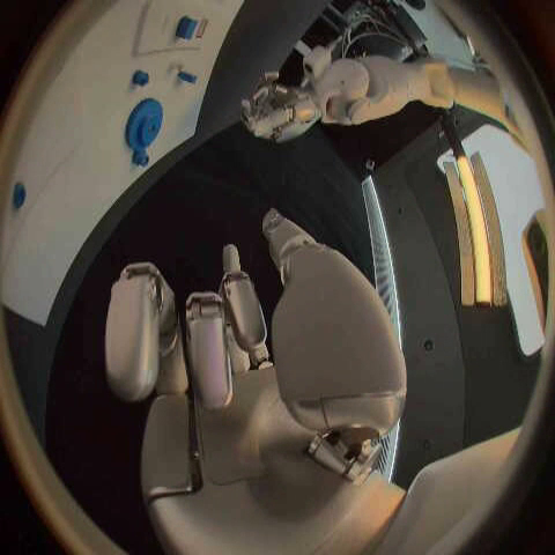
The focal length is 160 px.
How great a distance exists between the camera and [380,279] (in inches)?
58.40

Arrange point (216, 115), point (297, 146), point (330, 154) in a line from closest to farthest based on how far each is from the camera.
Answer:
point (216, 115) → point (297, 146) → point (330, 154)

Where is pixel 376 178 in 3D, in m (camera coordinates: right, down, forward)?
(1.771, -1.353, 2.142)

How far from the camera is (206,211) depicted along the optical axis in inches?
27.02

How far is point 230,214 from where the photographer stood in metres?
0.756

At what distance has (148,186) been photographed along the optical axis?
8.83 inches

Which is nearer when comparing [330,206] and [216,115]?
[216,115]

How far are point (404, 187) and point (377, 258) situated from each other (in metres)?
1.037

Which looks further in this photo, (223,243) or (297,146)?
(297,146)

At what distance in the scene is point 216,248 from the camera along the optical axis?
675 millimetres

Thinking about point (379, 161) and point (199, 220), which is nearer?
point (199, 220)

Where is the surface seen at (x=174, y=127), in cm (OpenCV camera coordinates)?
(-17.6, -21.3, 19.6)

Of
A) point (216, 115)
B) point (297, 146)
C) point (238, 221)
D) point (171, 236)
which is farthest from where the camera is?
point (297, 146)

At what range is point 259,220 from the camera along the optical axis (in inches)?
33.41

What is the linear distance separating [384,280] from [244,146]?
1.695 meters

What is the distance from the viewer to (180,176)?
0.646 m

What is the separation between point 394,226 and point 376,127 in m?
1.266

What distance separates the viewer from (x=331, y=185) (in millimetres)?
1524

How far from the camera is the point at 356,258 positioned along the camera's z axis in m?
1.429

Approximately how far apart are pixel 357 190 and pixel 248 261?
7.326 ft

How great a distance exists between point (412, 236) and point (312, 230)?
1.359m

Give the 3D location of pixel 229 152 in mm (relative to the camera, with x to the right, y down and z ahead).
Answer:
(-275, -635, 852)

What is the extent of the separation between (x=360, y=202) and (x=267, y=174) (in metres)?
1.663
